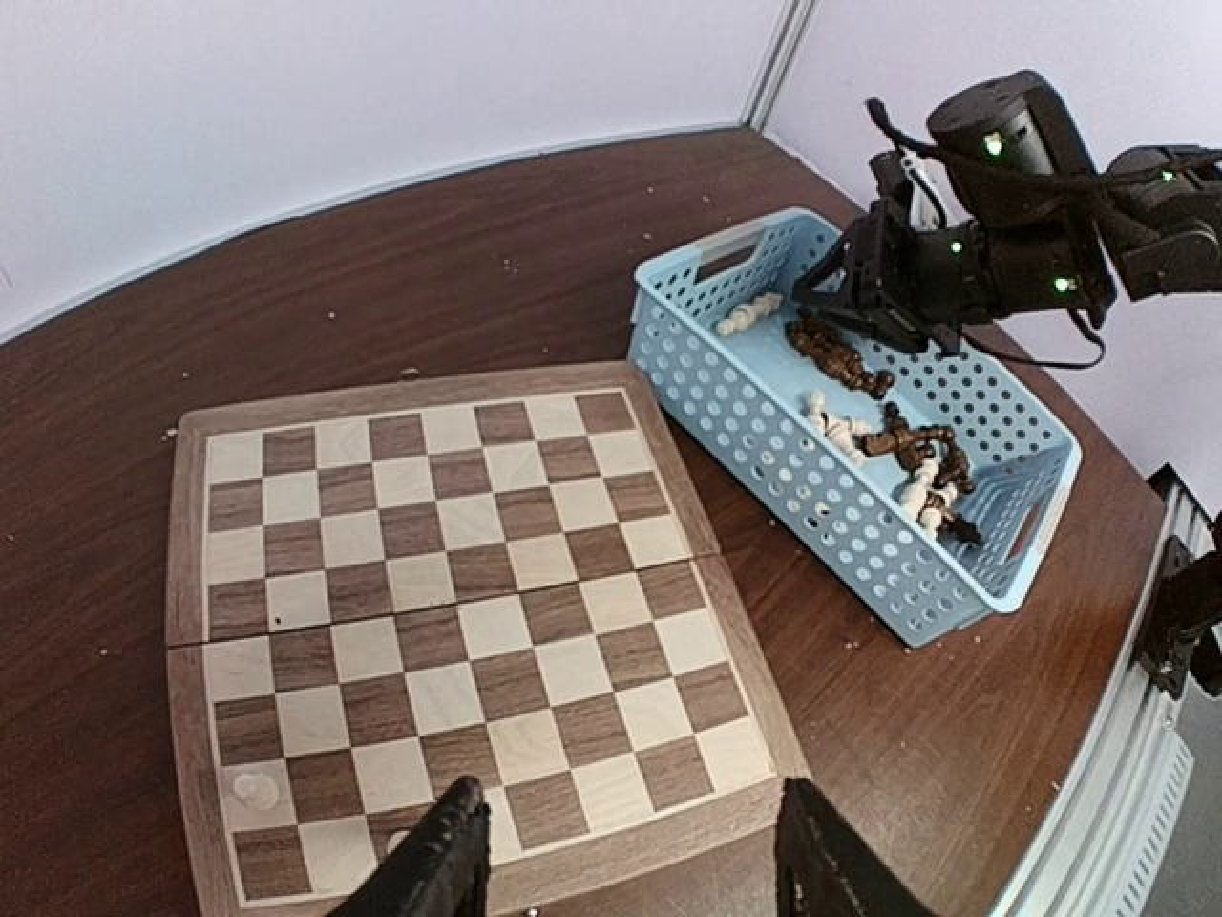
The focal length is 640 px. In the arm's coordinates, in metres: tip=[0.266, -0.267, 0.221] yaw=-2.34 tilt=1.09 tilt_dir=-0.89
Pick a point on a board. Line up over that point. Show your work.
Board: at (440, 581)
Where the gripper would land: (535, 860)
Error right in the picture ≈ -0.056 m
Error up in the picture ≈ 0.125 m
Picture right, in the arm's axes = (cos(yaw), sin(yaw)) = (cos(-2.34), sin(-2.34)) = (-0.696, -0.718)
Picture up, in the arm's axes = (-sin(yaw), cos(yaw)) = (0.718, -0.696)
Move = error right × picture right + error up × picture up = -0.056 × (-0.696, -0.718) + 0.125 × (0.718, -0.696) = (0.129, -0.047) m
Goal = tip + move = (0.266, -0.267) + (0.129, -0.047) = (0.395, -0.314) m
Distance to move = √(0.129² + (-0.047)²) = 0.137 m
Lined up before moving (within 0.02 m)? 0.137 ≥ 0.02, so no
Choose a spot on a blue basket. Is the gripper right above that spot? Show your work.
Blue basket: at (736, 390)
Where the gripper would land: (535, 860)
Error right in the picture ≈ 0.090 m
Error up in the picture ≈ 0.247 m
Picture right, in the arm's axes = (cos(yaw), sin(yaw)) = (cos(-2.34), sin(-2.34)) = (-0.696, -0.718)
Picture up, in the arm's axes = (-sin(yaw), cos(yaw)) = (0.718, -0.696)
Move = error right × picture right + error up × picture up = 0.090 × (-0.696, -0.718) + 0.247 × (0.718, -0.696) = (0.115, -0.237) m
Goal = tip + move = (0.266, -0.267) + (0.115, -0.237) = (0.381, -0.504) m
Distance to move = √(0.115² + (-0.237)²) = 0.263 m
Lined up (within 0.02 m)? 0.263 ≥ 0.02, so no
